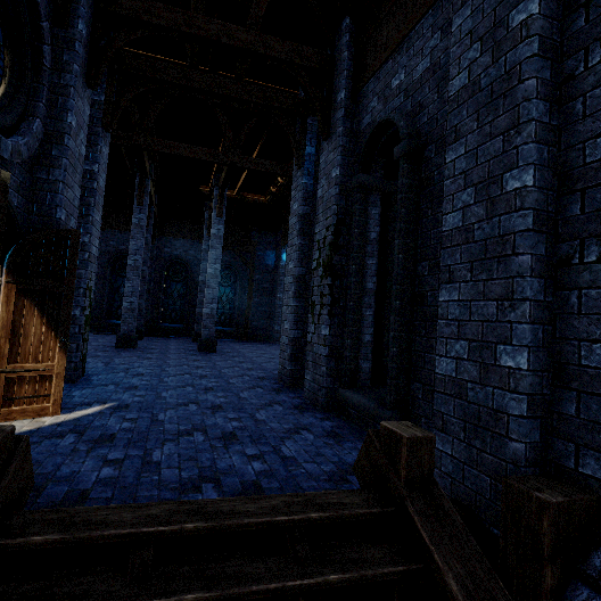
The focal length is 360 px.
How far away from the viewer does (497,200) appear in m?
3.32

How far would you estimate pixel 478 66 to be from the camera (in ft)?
12.0

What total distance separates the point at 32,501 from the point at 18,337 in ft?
8.68

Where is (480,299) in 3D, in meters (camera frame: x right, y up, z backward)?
(1.63, 0.01, -3.41)

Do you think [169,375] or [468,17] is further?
[169,375]

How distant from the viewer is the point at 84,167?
7.17 meters

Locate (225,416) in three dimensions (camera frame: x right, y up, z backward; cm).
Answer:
(-119, -183, -574)

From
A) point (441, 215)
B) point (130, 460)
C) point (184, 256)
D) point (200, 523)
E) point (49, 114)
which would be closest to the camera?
point (200, 523)

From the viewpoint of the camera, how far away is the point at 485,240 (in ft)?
11.2

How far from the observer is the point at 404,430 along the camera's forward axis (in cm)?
297

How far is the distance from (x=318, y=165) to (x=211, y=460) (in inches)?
272

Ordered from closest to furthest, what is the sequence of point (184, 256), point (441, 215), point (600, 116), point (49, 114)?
point (600, 116) → point (441, 215) → point (49, 114) → point (184, 256)

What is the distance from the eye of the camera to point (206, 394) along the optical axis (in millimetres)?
7108

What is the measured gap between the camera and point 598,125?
2.87 meters

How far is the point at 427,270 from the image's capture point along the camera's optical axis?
459cm

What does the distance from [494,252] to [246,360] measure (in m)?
10.6

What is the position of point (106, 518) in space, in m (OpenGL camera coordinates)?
(-1.26, -1.41, -2.32)

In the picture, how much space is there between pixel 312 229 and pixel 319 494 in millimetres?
6520

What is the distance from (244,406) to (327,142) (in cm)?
538

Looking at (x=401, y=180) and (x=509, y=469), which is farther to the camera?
(x=401, y=180)

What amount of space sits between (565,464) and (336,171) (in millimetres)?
5526

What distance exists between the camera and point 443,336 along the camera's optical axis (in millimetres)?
3828
